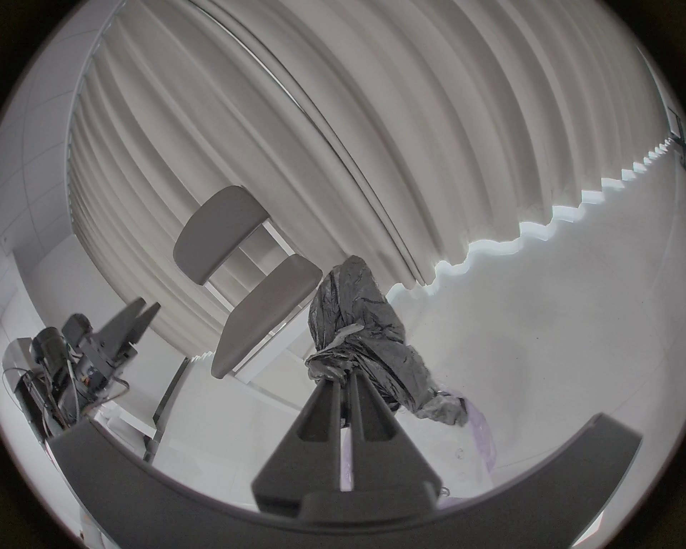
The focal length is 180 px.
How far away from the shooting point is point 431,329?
584 mm

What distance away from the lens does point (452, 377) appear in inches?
17.17

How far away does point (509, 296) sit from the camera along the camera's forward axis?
1.528 feet

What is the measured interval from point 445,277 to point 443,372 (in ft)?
1.252

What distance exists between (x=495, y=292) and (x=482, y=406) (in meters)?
0.360

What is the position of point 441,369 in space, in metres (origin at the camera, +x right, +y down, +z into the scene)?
(0.293, 0.273, 0.473)

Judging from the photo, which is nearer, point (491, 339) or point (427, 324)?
point (491, 339)

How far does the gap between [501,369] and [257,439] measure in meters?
0.974

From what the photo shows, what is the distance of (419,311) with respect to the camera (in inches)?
26.36

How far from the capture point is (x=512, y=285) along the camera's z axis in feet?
1.574

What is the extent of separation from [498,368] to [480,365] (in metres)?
0.051

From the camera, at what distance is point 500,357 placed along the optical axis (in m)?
0.381

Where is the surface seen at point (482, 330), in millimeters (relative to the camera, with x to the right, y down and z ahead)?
(425, 163, 465)

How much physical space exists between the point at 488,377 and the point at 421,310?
34.1cm

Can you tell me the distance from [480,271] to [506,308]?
0.192 m

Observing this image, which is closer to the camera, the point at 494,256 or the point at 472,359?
the point at 472,359

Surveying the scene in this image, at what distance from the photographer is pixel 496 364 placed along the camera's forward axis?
377 millimetres

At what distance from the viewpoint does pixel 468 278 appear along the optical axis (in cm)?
61.9

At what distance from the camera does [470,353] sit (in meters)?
0.447

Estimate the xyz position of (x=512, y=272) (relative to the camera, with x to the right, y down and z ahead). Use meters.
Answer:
(0.596, -0.013, 0.503)
